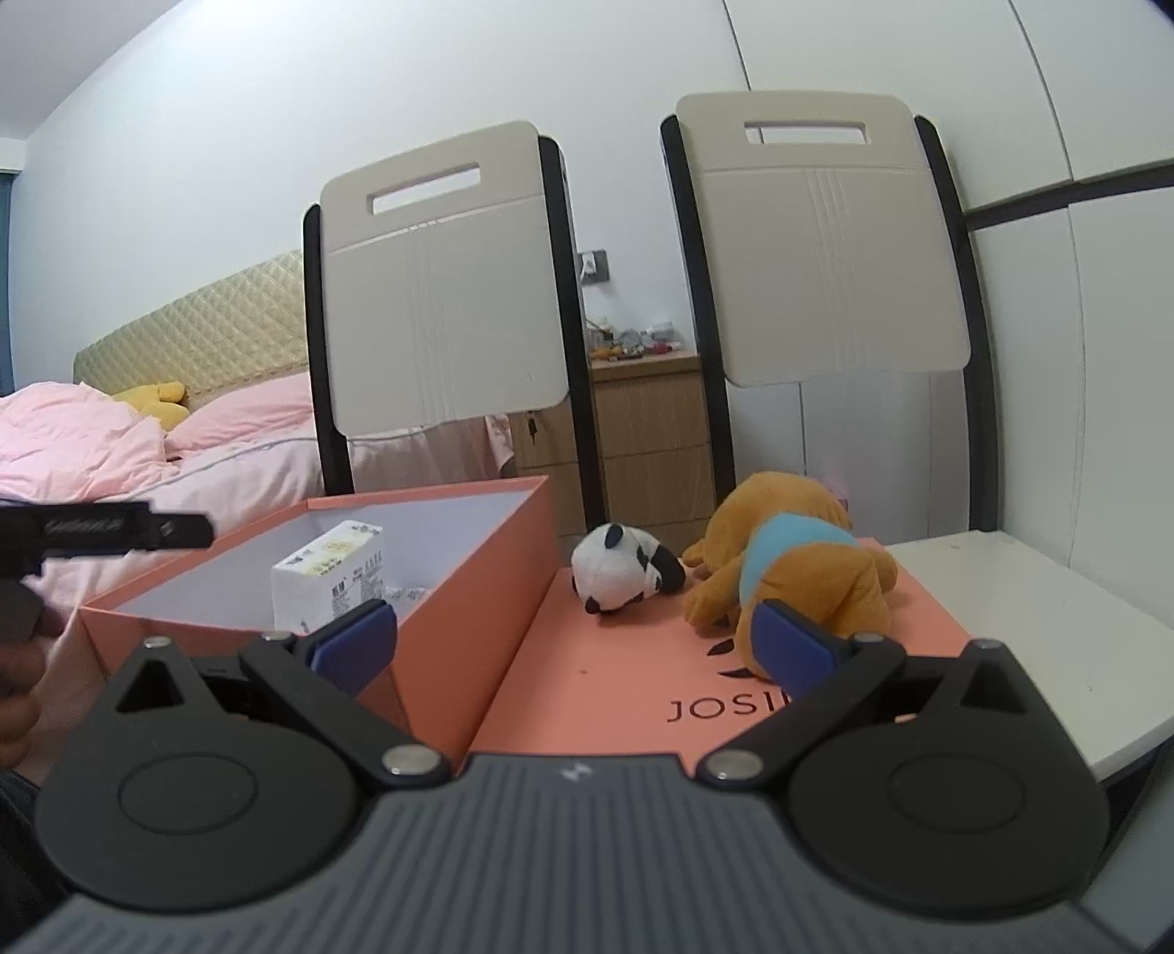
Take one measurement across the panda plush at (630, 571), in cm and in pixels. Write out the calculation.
Real size ≈ 5.7 cm
Edge pixels: (616, 522), (639, 601)
Apparent size = sqrt((639 - 616)^2 + (601 - 522)^2) = 82 px
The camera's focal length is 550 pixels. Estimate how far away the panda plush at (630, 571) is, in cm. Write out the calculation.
Depth = focal length * real size / apparent size = 550 * 5.7 / 82 = 38.2 cm
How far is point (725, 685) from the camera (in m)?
0.290
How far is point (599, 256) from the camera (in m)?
1.341
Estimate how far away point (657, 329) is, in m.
1.345
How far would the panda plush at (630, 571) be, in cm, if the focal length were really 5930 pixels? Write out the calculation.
Depth = focal length * real size / apparent size = 5930 * 5.7 / 82 = 412.2 cm
